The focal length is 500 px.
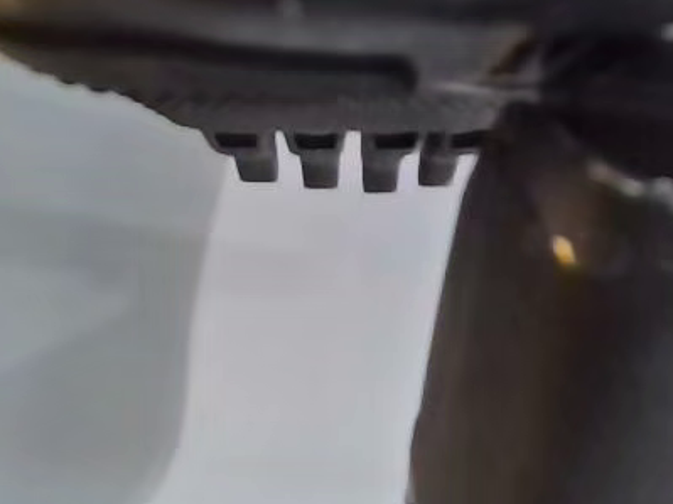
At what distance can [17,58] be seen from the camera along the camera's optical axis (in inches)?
2.17

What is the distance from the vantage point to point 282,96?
0.199ft

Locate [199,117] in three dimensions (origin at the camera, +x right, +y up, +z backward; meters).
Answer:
(-0.019, 0.019, -0.070)

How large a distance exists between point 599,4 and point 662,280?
0.025m

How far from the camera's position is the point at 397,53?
51 mm

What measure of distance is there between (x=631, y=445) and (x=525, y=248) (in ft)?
0.067

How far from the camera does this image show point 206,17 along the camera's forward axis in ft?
0.165

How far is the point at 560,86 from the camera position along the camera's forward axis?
0.051 m

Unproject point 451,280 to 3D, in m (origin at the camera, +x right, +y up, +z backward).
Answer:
(0.014, -0.004, -0.062)

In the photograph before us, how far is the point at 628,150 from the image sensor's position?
4.5cm

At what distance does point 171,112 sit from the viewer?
2.71 inches

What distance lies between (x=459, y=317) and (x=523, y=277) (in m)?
0.012

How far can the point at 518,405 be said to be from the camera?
51 mm

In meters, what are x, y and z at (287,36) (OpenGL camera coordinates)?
(-0.005, 0.022, -0.050)

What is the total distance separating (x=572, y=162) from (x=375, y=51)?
2.3 centimetres

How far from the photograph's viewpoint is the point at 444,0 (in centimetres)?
4.5

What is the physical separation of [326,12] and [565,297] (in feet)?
0.115

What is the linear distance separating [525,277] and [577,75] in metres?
0.022
